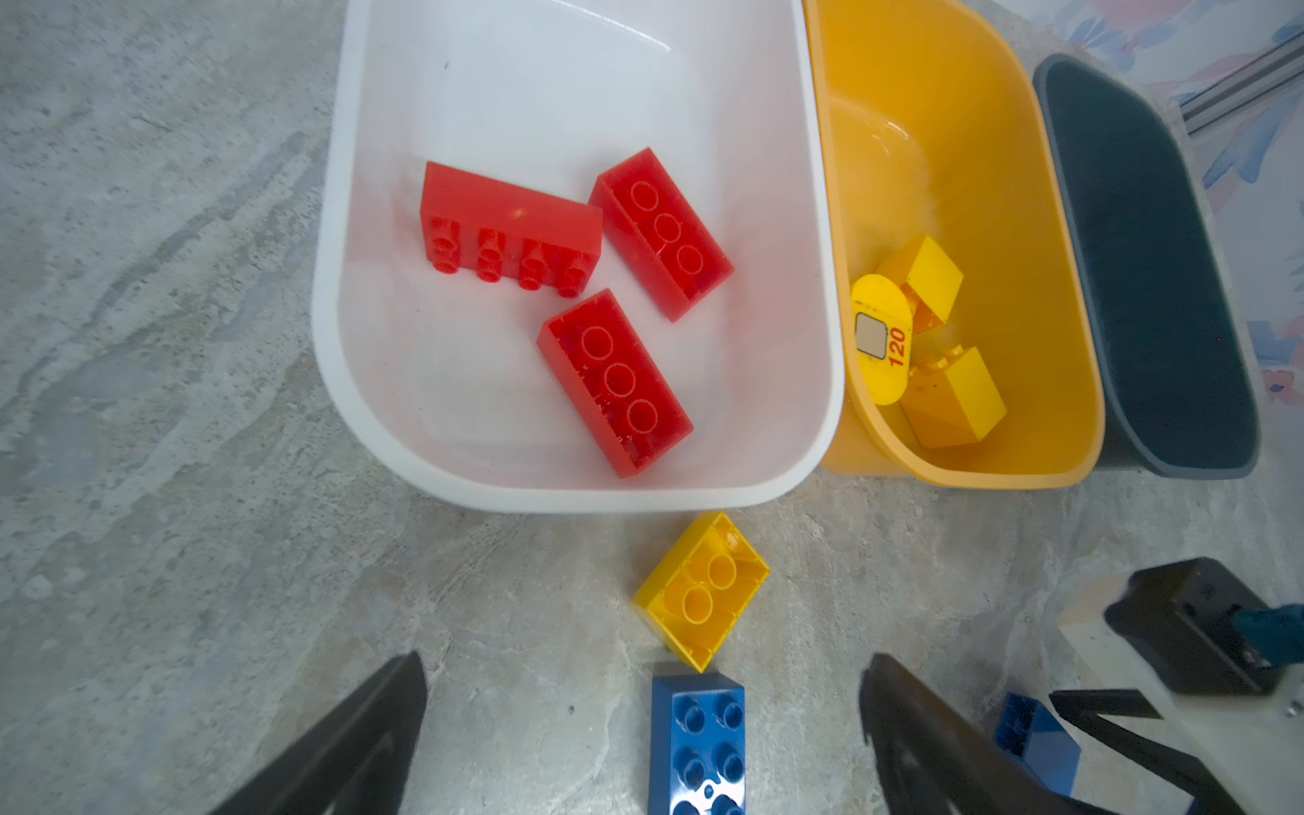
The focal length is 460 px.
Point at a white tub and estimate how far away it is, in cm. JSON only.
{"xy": [527, 92], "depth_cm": 21.3}
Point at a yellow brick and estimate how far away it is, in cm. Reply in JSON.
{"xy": [695, 595], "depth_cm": 17.9}
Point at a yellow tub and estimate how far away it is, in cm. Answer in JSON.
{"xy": [939, 165], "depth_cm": 30.0}
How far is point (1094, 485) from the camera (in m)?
0.321
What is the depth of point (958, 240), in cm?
28.8
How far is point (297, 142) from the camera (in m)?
0.177
